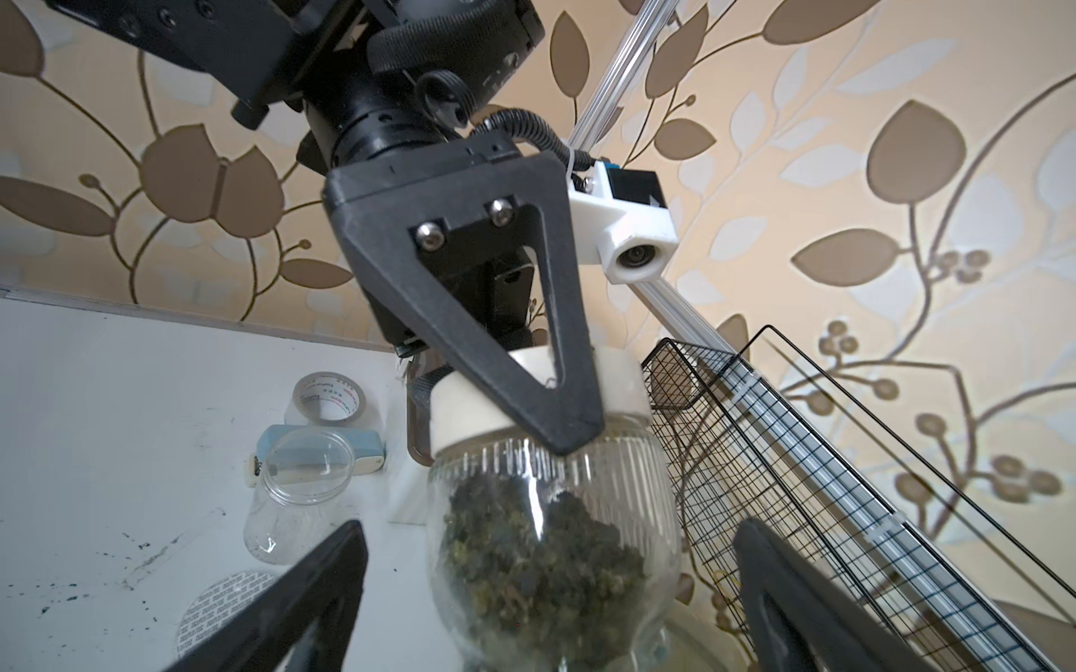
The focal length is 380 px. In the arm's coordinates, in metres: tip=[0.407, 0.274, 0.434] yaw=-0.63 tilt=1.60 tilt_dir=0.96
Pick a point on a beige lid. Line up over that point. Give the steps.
Beige lid: at (465, 416)
Where the gripper would land: (549, 544)
Gap right in the picture ≈ -0.030 m
Gap up in the picture ≈ 0.023 m
Picture right, in the arm's axes = (cos(yaw), sin(yaw)) = (cos(-0.63), sin(-0.63)) = (0.808, -0.589)
Picture up, in the arm's axes = (-sin(yaw), cos(yaw)) = (0.589, 0.808)
Move = gap right · picture right + gap up · picture up = -0.030 · (0.808, -0.589) + 0.023 · (0.589, 0.808) = (-0.011, 0.036) m
Target = tip + move = (0.407, 0.274) + (-0.011, 0.036) = (0.396, 0.310) m
Distance to move = √((-0.011)² + 0.036²) = 0.038 m
Lined up before moving (within 0.02 m)? 0.038 ≥ 0.02, so no
